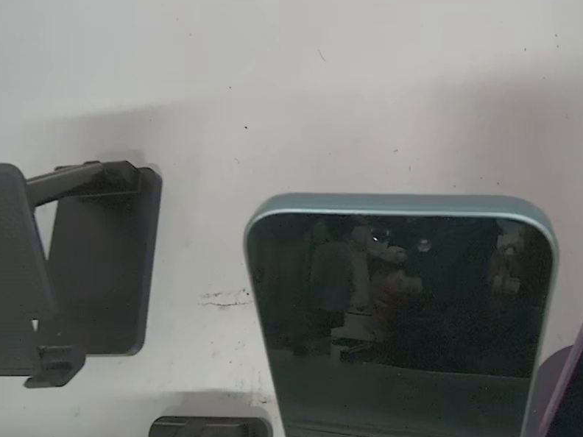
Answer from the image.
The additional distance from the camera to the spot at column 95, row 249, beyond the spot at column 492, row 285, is 22 centimeters.
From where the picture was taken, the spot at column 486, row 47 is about 32 centimeters away.
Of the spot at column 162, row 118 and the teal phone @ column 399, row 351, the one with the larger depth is the spot at column 162, row 118.
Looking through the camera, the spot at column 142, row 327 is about 30 centimeters away.
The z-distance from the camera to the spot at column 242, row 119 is 35 centimeters.
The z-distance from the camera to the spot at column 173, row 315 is 30 centimeters.
